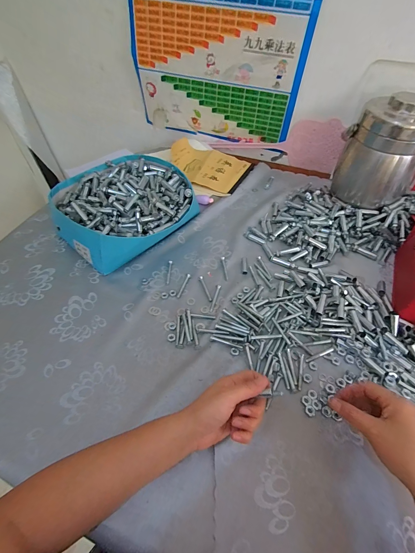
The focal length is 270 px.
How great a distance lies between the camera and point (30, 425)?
363 millimetres

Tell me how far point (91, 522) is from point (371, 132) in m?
0.763

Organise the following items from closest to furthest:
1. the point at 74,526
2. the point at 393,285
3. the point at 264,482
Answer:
1. the point at 74,526
2. the point at 264,482
3. the point at 393,285

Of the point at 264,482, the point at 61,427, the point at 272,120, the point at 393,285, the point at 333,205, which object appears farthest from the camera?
the point at 272,120

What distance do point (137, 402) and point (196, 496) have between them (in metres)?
0.135

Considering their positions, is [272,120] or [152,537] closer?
[152,537]

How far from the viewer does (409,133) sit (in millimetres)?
512

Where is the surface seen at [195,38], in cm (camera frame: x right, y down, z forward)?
(-3.1, -59.7, 66.9)

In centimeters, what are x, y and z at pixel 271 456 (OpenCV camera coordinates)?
(8.2, 23.1, 34.2)

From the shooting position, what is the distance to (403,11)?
52.6 cm

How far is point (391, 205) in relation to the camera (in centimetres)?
60.7

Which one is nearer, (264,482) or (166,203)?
(264,482)

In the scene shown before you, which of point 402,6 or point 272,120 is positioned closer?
point 402,6

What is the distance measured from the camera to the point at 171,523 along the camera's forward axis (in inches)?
11.89

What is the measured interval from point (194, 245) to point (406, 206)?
18.89 inches

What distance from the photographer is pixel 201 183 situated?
2.332ft

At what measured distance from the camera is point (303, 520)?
30.4 centimetres

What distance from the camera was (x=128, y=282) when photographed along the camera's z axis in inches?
20.51

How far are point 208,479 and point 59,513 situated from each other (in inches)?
6.34

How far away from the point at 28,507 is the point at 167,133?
0.940 metres

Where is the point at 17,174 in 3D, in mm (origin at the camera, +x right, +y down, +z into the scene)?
(-878, -470, 1234)

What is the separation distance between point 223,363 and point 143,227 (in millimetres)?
295

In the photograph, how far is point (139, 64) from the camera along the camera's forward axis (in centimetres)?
74.7
